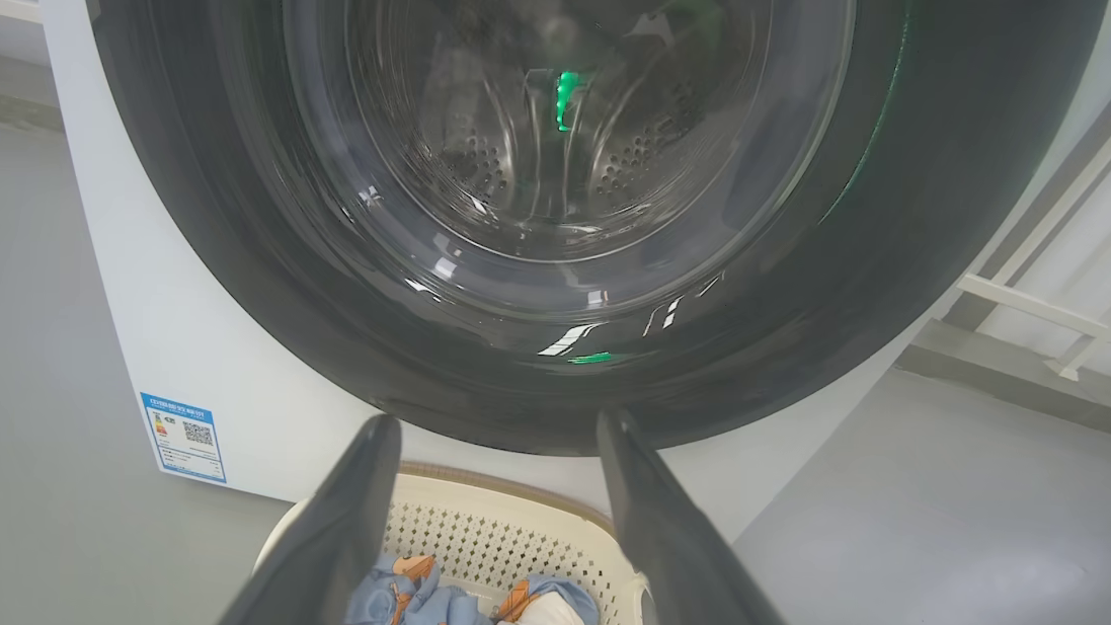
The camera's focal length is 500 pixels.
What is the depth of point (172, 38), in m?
0.252
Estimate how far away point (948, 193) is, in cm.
24.0
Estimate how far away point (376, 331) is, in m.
0.342
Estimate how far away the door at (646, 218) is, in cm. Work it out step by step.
Actual size ≈ 46.1 cm
Edge pixels: (174, 218), (1002, 218)
Size in pixels = 1002 − 174 = 828 px
Distance from the camera = focal length × actual size ÷ size in pixels = 500 × 46.1 ÷ 828 = 27.8 cm
